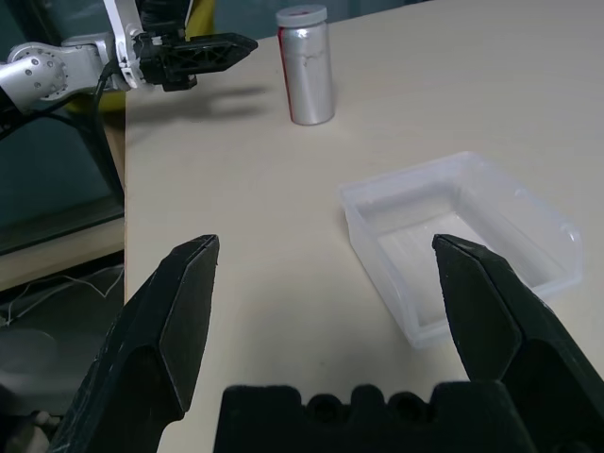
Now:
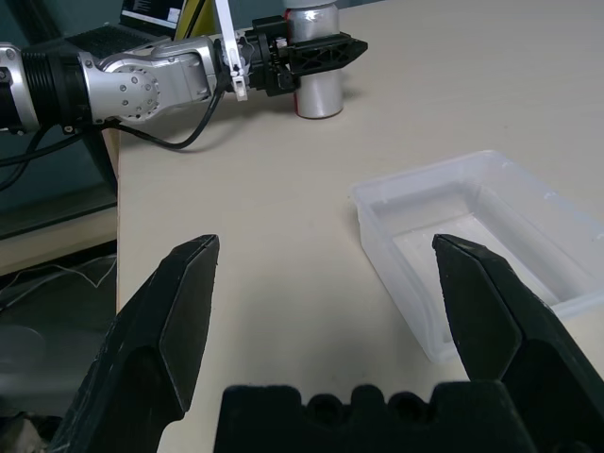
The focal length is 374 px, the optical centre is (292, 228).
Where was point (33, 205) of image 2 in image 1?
[41, 218]
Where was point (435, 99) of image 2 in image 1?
[423, 104]
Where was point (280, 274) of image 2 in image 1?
[276, 274]
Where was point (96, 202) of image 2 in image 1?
[103, 213]
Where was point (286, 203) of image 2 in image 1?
[281, 208]
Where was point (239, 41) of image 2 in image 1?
moved
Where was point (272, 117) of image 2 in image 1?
[267, 126]
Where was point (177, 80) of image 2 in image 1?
moved
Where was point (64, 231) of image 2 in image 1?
[72, 242]
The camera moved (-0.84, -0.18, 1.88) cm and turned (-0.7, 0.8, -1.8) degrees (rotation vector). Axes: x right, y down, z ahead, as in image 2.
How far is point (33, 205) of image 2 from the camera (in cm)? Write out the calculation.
Match in image 1: (41, 218)
Lens distortion: small
With the camera's turn undone = (41, 218) rotated by (0.7, -0.8, 1.8) degrees = (34, 205)
Parallax in x = 34 - 33 = 1 px, too small to triangulate
Depth by eye ≈ 130.4 cm
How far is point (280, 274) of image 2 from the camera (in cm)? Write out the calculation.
Match in image 1: (276, 274)
Lens distortion: small
With the camera's turn undone = (276, 274) rotated by (0.7, -0.8, 1.8) degrees = (269, 269)
Parallax in x = 269 - 280 = -11 px
Pixels from centre = 269 - 292 = -23 px
Depth = (focal length * move right - pixels from centre * move ahead) / parallax = (374 * (-0.84) - (-23) * 1.88) / (-11) = (-314.16 - (-43.24)) / (-11) = -270.92 / (-11) = 24.6 cm
